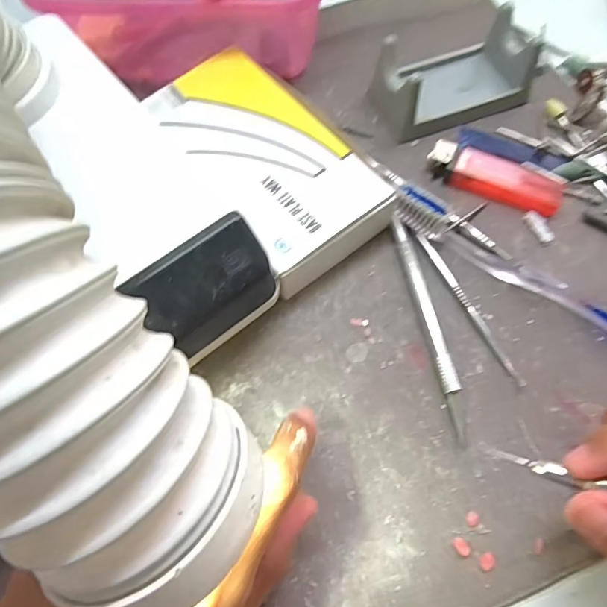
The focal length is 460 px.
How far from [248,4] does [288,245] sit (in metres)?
0.156

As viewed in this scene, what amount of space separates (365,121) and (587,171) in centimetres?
14.1

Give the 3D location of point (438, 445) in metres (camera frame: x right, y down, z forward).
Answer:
(0.065, 0.068, 0.220)

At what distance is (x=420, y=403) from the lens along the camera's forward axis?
0.750ft

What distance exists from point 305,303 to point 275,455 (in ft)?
0.341

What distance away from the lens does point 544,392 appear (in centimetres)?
22.9

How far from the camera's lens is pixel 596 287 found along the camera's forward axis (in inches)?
9.97

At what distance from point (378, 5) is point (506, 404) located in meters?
0.316

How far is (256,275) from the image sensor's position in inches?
8.11

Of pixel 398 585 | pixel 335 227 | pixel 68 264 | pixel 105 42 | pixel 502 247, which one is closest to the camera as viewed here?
pixel 68 264

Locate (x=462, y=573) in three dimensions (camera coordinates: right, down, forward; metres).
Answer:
(0.069, 0.117, 0.198)

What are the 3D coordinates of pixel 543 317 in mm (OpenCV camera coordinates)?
(129, 7, 245)

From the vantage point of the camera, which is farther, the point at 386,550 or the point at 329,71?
the point at 329,71

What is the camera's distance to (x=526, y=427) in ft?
0.731

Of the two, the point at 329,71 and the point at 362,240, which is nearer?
the point at 362,240

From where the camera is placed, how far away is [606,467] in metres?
0.156

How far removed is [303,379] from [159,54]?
0.821 ft

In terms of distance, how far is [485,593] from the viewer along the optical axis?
19.4cm

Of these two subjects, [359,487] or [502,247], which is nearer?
[359,487]

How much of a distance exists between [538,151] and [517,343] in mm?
133

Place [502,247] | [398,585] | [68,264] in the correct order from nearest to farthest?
[68,264] < [398,585] < [502,247]

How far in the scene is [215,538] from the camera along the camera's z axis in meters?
0.108

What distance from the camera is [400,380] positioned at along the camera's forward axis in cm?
23.4
